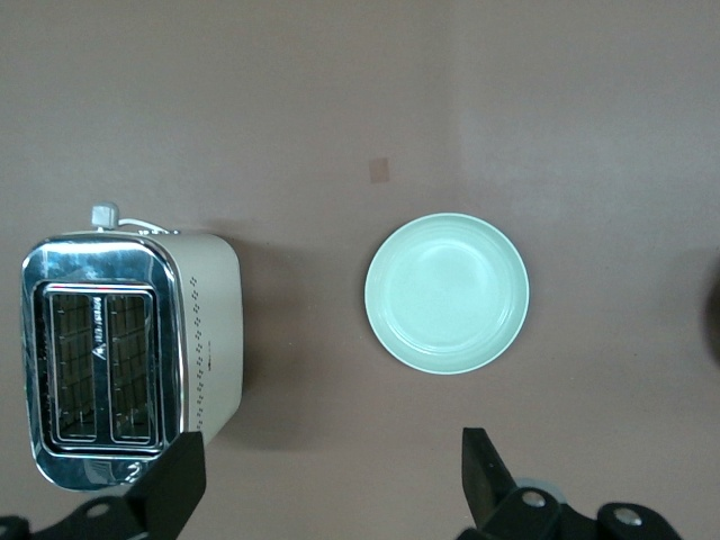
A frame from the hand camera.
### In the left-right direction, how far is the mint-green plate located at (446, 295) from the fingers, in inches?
Approximately 4.5 in right.

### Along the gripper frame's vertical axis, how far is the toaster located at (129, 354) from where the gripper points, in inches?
The gripper should go 1.4 in down.

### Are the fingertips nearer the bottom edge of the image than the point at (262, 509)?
No.

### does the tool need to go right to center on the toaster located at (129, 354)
no

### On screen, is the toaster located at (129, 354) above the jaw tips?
Yes.

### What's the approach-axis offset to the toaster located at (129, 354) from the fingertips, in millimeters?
About 244 mm, forward only.

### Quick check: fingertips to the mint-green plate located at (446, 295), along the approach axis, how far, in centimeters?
38.5 cm more.

